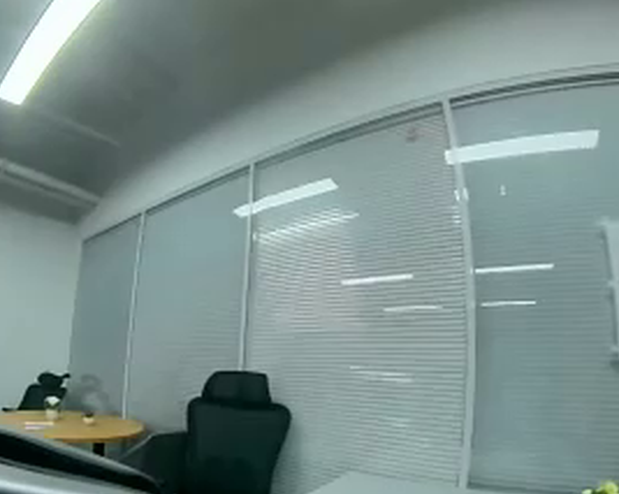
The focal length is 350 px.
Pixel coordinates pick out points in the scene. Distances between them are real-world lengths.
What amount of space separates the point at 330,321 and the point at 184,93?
2247 millimetres

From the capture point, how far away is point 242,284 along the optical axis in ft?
6.144

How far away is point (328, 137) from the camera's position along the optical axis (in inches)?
75.40

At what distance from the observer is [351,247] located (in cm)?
166.0

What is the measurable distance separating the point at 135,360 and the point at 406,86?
230.4 centimetres

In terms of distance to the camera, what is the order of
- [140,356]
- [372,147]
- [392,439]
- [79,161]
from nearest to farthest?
[392,439], [372,147], [140,356], [79,161]

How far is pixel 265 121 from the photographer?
7.149ft

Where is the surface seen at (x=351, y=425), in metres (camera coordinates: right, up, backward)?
(0.201, -0.739, -1.367)

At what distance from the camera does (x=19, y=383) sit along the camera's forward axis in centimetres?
209.8

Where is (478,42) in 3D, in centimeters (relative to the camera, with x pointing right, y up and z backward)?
(85.9, 103.2, -169.4)

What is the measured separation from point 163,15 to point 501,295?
272.2cm

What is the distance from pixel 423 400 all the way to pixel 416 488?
13.29 inches

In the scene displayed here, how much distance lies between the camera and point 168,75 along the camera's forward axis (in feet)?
8.901

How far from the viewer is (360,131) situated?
1.851 meters

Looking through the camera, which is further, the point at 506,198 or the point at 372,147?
the point at 372,147

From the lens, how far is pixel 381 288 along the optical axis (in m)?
1.528

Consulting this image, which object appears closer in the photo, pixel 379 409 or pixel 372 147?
pixel 379 409

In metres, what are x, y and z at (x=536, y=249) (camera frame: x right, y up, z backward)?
(0.868, 0.023, -1.297)

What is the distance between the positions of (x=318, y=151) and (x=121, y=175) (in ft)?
6.375

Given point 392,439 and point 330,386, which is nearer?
point 392,439

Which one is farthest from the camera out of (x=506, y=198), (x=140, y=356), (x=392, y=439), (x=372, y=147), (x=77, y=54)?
(x=77, y=54)

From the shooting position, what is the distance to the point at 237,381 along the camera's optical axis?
1509 mm

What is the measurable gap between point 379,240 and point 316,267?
320mm
